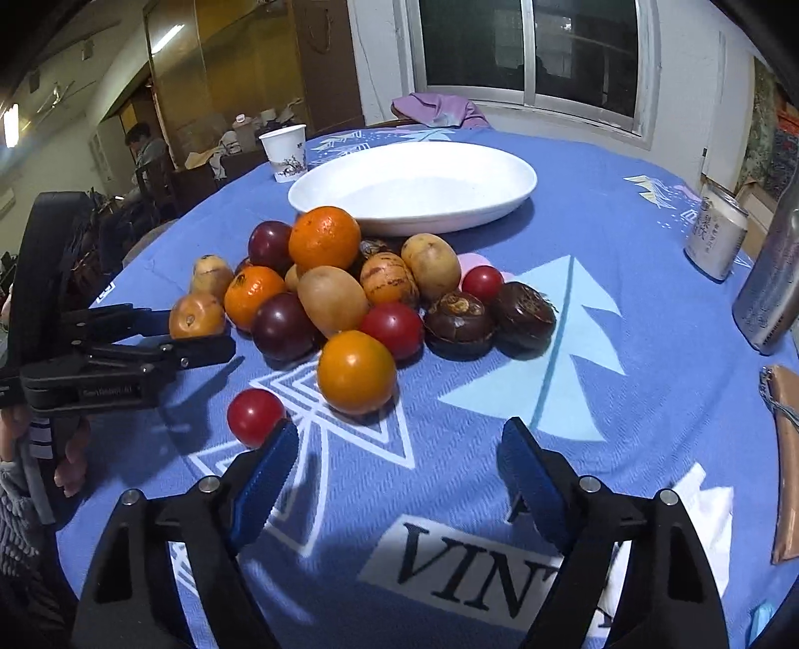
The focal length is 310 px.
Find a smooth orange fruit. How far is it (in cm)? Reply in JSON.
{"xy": [356, 373], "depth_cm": 13.0}
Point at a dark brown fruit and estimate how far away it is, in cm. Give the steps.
Position in the image: (459, 327)
Opposite edges: (424, 318), (494, 333)
Span in the image = √((494 - 424)² + (333 - 318)²) = 72 px
Real span ≈ 3.8 cm
Distance from the camera = focal length × real span / span in the image = 310 × 3.8 / 72 = 16.4 cm
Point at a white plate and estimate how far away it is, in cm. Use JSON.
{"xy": [406, 187], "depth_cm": 32.1}
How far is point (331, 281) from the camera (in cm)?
15.8
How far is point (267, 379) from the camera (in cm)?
17.2
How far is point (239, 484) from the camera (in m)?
0.07
